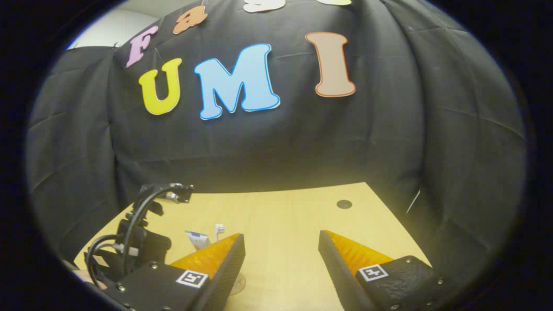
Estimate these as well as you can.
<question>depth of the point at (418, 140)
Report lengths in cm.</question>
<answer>52.3 cm</answer>
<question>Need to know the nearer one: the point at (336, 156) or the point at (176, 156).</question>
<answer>the point at (336, 156)</answer>
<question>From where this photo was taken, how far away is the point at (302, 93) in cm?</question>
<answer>56.7 cm</answer>
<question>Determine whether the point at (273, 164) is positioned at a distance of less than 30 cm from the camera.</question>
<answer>no</answer>
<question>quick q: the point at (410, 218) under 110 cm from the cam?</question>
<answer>yes</answer>
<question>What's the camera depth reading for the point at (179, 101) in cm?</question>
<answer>66.7 cm</answer>
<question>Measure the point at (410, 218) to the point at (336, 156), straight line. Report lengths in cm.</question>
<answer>52.8 cm</answer>
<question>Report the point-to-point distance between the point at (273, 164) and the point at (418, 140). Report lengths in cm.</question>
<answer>63.8 cm</answer>
